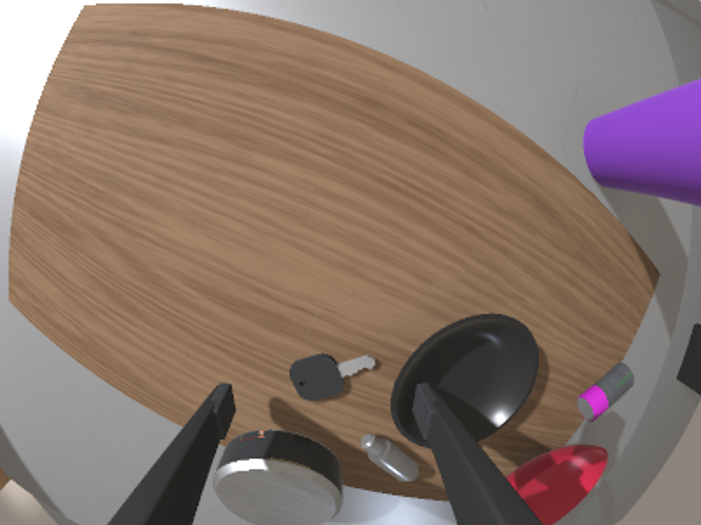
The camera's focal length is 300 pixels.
I want to know how far the key at 325,375 is from the camera.
a: 5.4 cm b: 15.5 cm c: 9.1 cm
b
Is it more than 40 cm from the camera to the battery at 605,391?
a: No b: Yes
a
Give me the range from the camera to the bowl at 469,374.
a: 16.0 cm b: 31.9 cm c: 63.7 cm d: 8.0 cm
a
Tell me how far it is between the can at 279,480 and the key at 325,375.
a: 34.0 cm b: 11.8 cm c: 6.9 cm d: 20.0 cm
c
